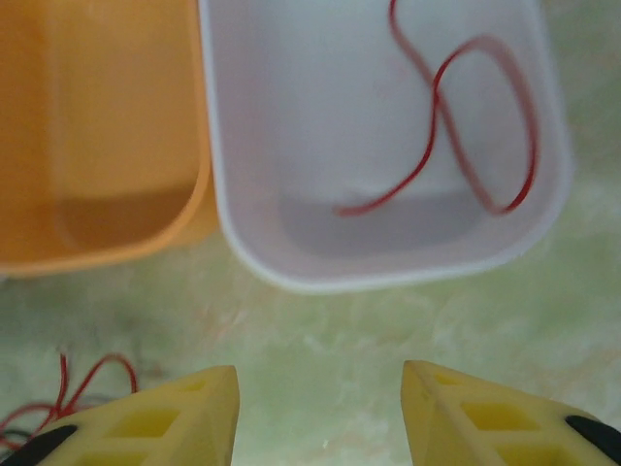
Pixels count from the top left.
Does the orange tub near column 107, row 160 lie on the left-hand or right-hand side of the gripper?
left
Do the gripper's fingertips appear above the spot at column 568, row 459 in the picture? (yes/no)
yes
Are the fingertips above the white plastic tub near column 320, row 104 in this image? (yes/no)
no
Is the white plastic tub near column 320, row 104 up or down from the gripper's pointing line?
up
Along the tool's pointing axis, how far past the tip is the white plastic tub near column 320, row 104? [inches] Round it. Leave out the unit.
8
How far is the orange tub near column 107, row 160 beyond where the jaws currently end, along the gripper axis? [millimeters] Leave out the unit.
202
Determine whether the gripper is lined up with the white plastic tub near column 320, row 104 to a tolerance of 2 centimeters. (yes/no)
no
